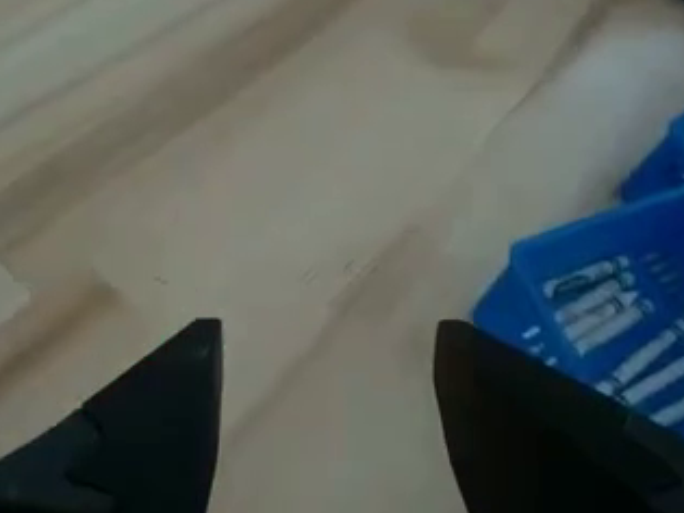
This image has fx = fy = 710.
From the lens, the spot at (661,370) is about 37.7 cm away.
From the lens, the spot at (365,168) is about 36.9 cm away.
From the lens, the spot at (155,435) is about 6.7 cm away.
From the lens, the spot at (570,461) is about 7.2 cm away.
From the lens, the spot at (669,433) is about 7.3 cm away.
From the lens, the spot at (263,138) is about 35.1 cm away.
